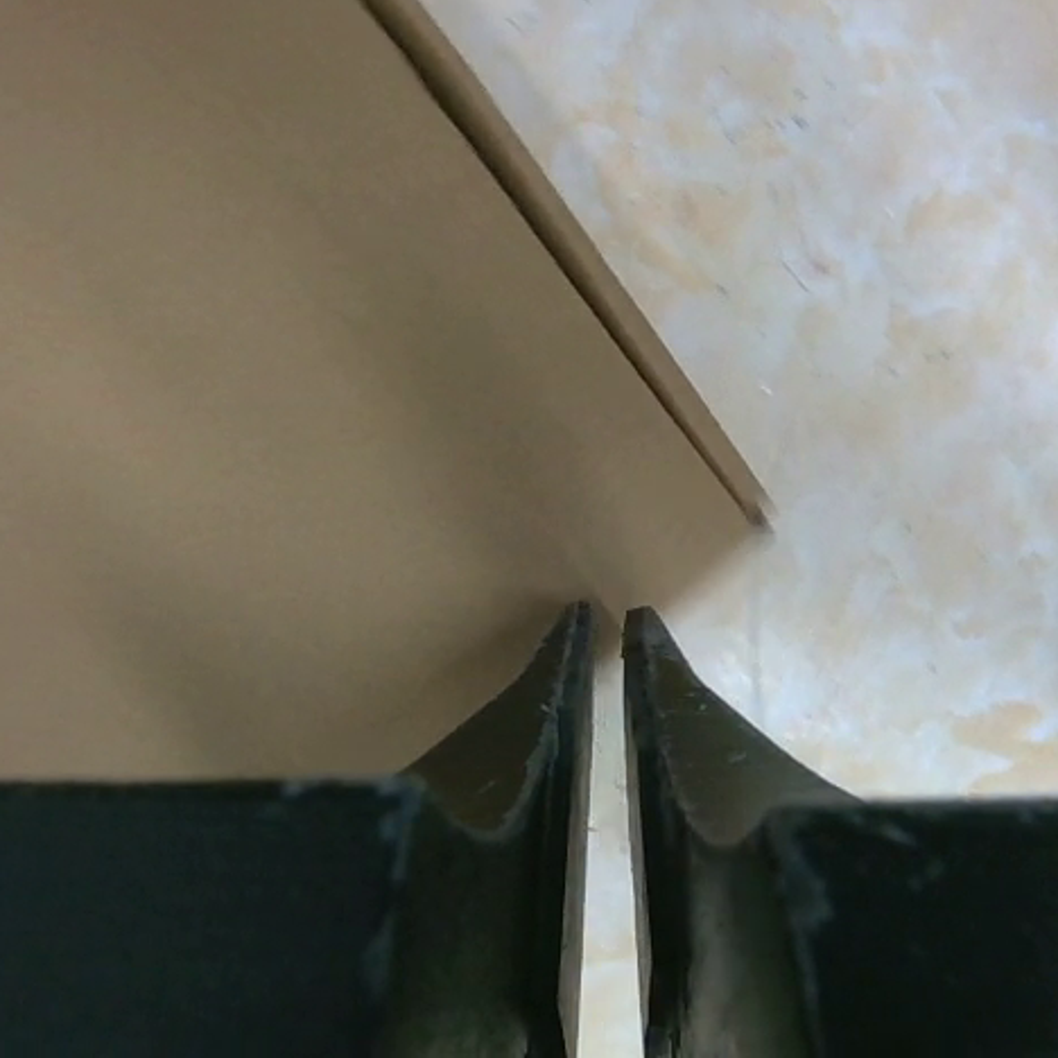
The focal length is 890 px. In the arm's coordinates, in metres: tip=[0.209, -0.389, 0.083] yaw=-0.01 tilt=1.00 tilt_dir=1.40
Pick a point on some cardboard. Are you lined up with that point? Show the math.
Cardboard: pixel (276, 401)
Where the gripper would land if lowered straight down: (554, 625)
Gap right in the picture ≈ -0.064 m
Gap up in the picture ≈ 0.049 m
Picture right, in the arm's axes = (cos(yaw), sin(yaw)) = (cos(-0.01), sin(-0.01)) = (1.000, -0.010)
Picture up, in the arm's axes = (-sin(yaw), cos(yaw)) = (0.010, 1.000)
Move = gap right × picture right + gap up × picture up = -0.064 × (1.000, -0.010) + 0.049 × (0.010, 1.000) = (-0.064, 0.050) m
New position = tip + move = (0.209, -0.389) + (-0.064, 0.050) = (0.145, -0.339) m
Distance to move = √((-0.064)² + 0.050²) = 0.081 m
Lined up (within 0.02 m)? 0.081 ≥ 0.02, so no
